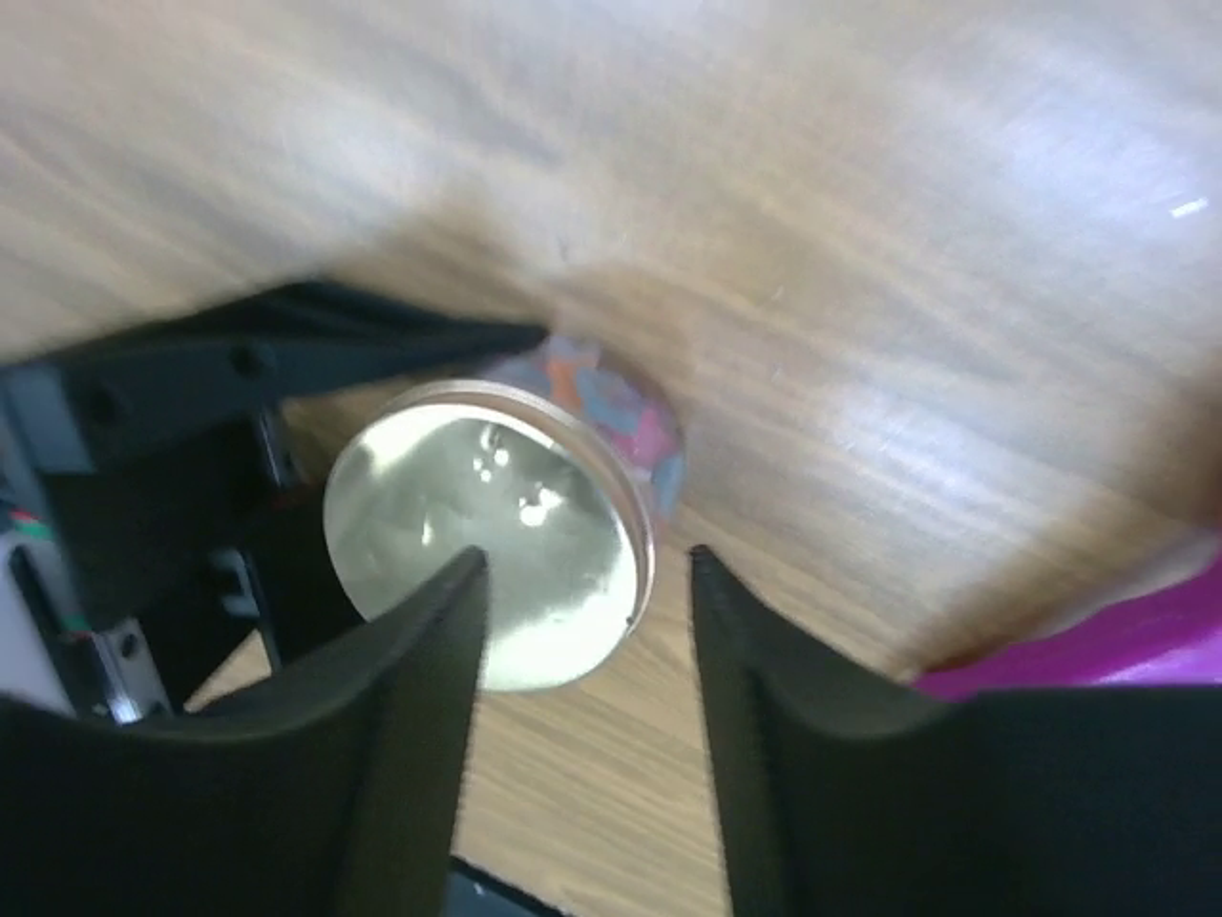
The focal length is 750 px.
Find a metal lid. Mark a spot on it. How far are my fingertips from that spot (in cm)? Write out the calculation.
Where the fingertips would meet: at (585, 562), depth ≈ 14.9 cm
Metal lid: at (478, 463), depth ≈ 17.2 cm
Ahead = object depth − fingertip depth = 17.2 − 14.9 = 2.3 cm
Right of the fingertips ≈ -2.5 cm
Down from the fingertips ≈ -1.9 cm
Distance = √(ahead² + right² + down²) = √(2.3² + (-2.5)² + (-1.9)²) = 3.9 cm
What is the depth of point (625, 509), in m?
0.171
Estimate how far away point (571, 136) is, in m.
0.197
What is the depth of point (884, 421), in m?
0.214
